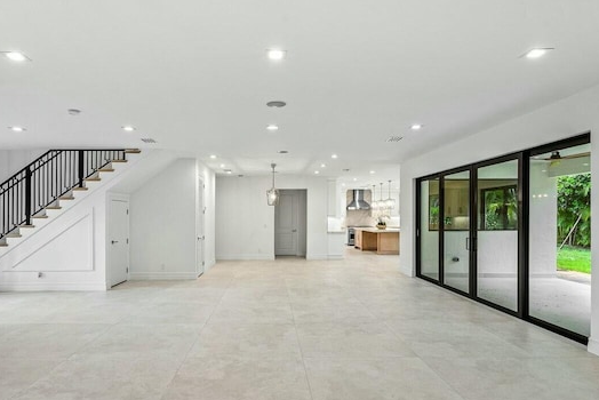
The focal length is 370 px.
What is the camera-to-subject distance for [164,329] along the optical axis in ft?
15.0

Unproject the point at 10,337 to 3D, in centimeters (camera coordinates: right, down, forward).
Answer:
(-350, 167, 420)

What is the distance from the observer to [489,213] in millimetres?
6193

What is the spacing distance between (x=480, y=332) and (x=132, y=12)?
197 inches

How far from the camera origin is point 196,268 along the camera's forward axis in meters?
8.43

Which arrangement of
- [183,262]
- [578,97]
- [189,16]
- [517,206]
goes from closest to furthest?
[189,16] < [578,97] < [517,206] < [183,262]

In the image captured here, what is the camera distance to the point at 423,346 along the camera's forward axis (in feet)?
13.5

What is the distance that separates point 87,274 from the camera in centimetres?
709

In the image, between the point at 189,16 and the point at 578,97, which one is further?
the point at 578,97

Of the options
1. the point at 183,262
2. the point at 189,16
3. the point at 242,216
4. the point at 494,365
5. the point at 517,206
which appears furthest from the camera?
the point at 242,216

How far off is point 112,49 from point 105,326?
3545 millimetres

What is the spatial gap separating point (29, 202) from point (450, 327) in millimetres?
8425

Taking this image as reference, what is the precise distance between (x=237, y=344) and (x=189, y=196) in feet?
16.6

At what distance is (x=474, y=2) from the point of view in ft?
8.09

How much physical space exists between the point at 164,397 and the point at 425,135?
17.9ft

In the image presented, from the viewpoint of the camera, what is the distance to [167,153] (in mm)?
7594

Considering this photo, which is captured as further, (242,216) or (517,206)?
(242,216)

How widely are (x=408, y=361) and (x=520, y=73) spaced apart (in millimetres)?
2967

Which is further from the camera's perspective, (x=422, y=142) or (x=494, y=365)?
(x=422, y=142)

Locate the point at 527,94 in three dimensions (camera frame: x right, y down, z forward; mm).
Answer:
(2500, -1158, 4276)

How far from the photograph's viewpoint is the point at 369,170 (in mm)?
11675

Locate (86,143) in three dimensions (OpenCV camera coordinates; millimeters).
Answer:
(-4065, -1073, 6814)

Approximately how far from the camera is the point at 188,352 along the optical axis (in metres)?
3.80
